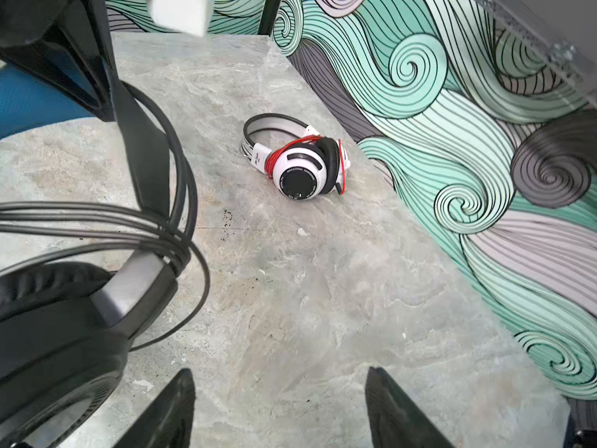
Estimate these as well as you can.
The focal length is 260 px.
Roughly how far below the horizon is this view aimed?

About 49°

